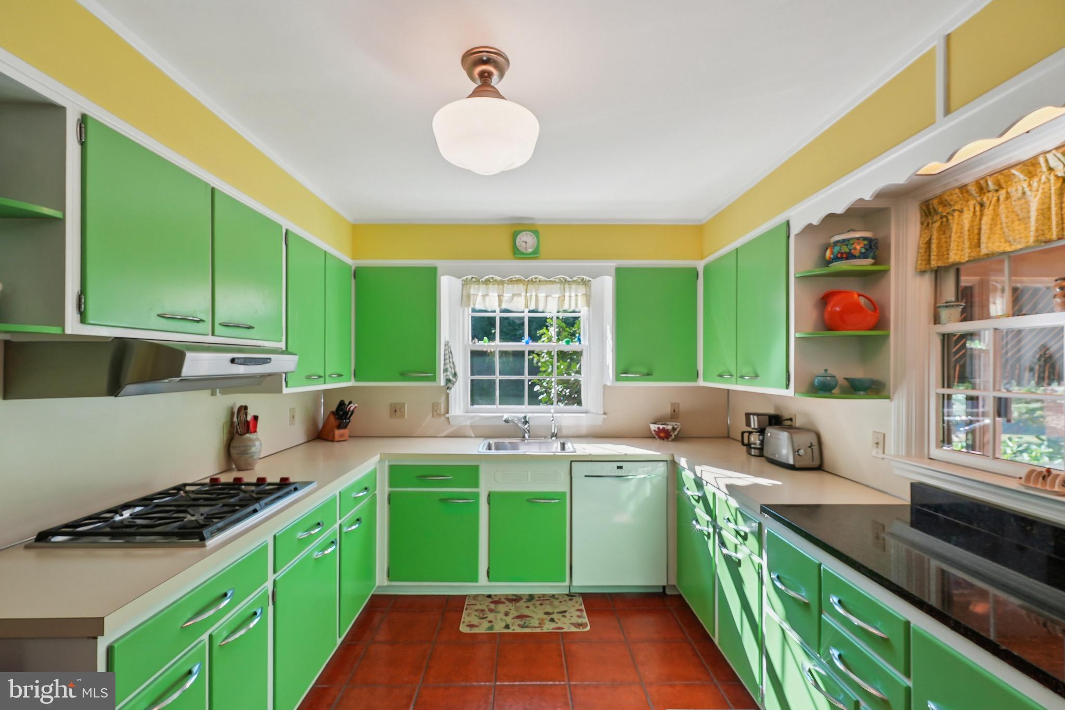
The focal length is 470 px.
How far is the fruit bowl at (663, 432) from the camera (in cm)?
350.0
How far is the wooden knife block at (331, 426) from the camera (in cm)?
351.9
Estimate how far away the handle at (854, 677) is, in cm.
132.4
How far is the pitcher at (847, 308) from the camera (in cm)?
208.5
